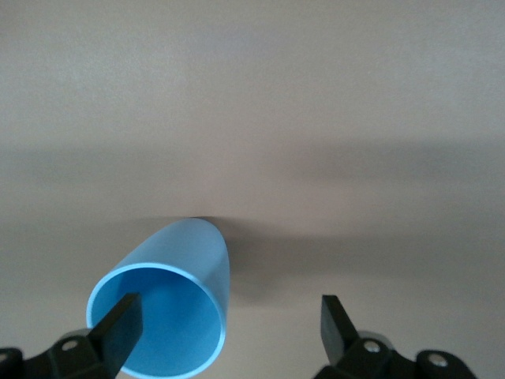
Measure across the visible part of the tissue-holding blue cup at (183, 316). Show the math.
Real span ≈ 7.8 cm
Edge pixels: (132, 252), (215, 357)
Span in pixels = √((215 - 132)² + (357 - 252)²) = 134 px
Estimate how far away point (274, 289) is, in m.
0.277
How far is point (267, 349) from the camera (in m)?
0.295
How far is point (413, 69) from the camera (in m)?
0.222
